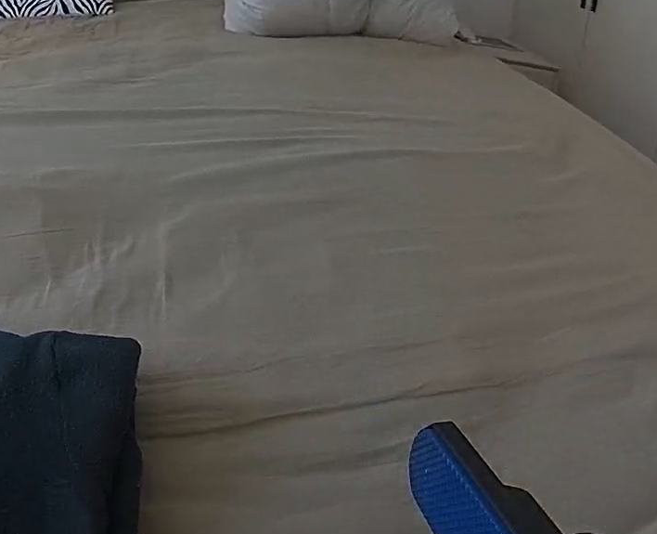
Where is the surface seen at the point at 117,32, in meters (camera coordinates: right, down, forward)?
(-0.491, -0.581, 1.251)

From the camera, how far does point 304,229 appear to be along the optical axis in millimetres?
557

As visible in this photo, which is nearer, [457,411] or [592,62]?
[457,411]

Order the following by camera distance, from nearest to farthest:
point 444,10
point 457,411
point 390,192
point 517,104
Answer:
point 457,411
point 390,192
point 517,104
point 444,10

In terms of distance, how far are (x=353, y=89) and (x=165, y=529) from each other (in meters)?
0.87

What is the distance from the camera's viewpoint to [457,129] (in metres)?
0.89

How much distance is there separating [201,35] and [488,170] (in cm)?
83.4

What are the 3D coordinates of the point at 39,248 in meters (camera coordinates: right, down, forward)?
(-0.253, -0.017, 0.460)

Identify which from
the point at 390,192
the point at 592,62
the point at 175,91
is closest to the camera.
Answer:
the point at 390,192

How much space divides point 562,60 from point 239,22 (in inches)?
54.75

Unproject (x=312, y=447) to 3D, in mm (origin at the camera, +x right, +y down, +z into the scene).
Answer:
(-7, 110, 342)

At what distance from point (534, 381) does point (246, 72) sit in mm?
788

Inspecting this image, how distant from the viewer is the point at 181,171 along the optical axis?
0.63 meters

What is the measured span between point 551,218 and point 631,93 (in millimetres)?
1436

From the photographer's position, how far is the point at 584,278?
573mm

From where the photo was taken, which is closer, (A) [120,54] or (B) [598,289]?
(B) [598,289]

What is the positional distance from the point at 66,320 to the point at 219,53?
2.925 feet

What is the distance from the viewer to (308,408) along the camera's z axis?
0.37 meters

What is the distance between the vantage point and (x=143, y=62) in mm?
1039

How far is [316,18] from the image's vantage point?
1299 millimetres

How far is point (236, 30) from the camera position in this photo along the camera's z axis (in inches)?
54.00

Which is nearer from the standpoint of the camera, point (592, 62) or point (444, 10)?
point (444, 10)

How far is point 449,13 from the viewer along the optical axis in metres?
1.39
